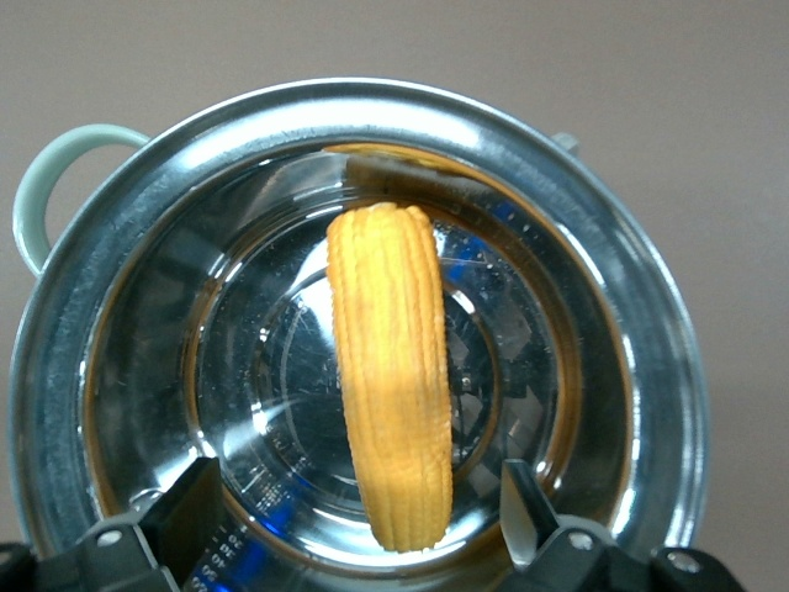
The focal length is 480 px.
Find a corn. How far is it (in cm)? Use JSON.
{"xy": [391, 370], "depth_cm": 18.2}
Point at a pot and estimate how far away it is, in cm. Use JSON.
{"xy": [641, 370], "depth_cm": 16.0}
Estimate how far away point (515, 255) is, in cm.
19.4
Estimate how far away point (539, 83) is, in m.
0.29
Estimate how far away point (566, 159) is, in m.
0.16
